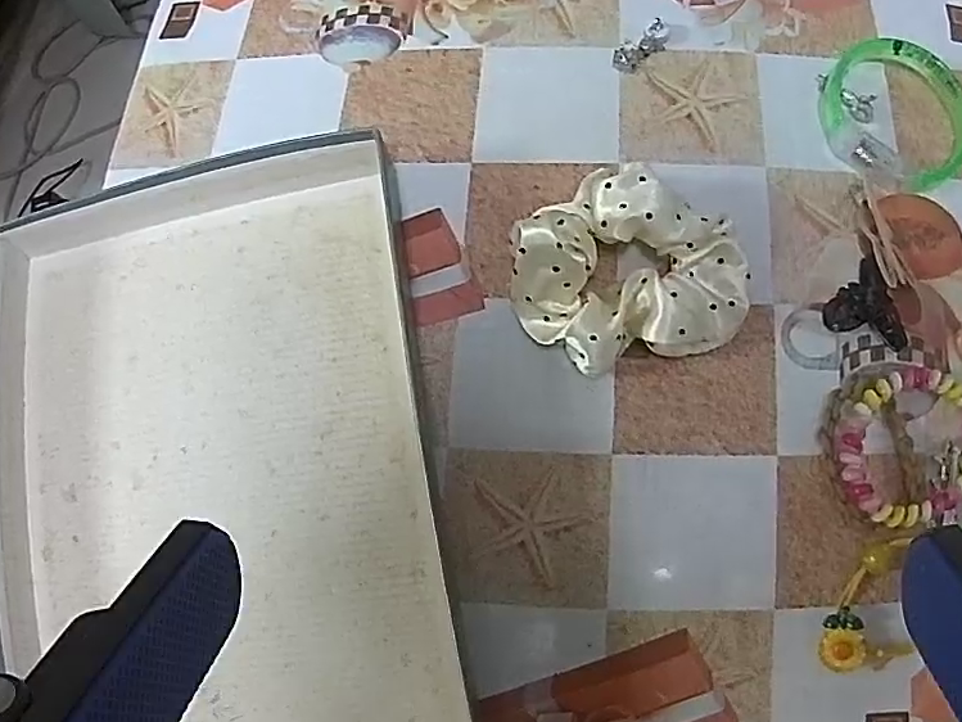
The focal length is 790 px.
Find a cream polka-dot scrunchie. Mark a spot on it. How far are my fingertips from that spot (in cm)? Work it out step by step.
Where the fingertips would meet: pixel (564, 506), depth ~ 13.1 cm
Cream polka-dot scrunchie: pixel (682, 311), depth ~ 30.3 cm
Ahead = object depth - fingertip depth = 30.3 - 13.1 = 17.2 cm
Right of the fingertips ~ 4.5 cm
Down from the fingertips ~ -3.0 cm
Distance = sqrt(ahead**2 + right**2 + down**2) = sqrt(17.2**2 + 4.5**2 + (-3.0)**2) = 18.0 cm
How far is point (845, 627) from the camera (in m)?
0.280
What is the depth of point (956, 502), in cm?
29.5
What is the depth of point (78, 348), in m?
0.329
